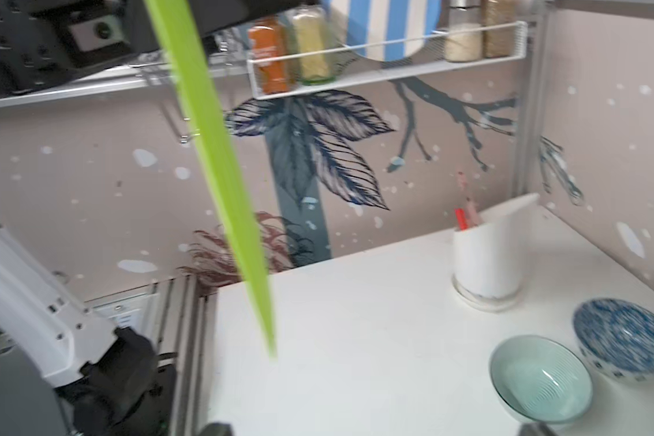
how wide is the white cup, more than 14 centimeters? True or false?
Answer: false
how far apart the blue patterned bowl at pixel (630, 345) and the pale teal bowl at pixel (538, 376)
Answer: 15.4 centimeters
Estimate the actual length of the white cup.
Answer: 16.3 centimeters
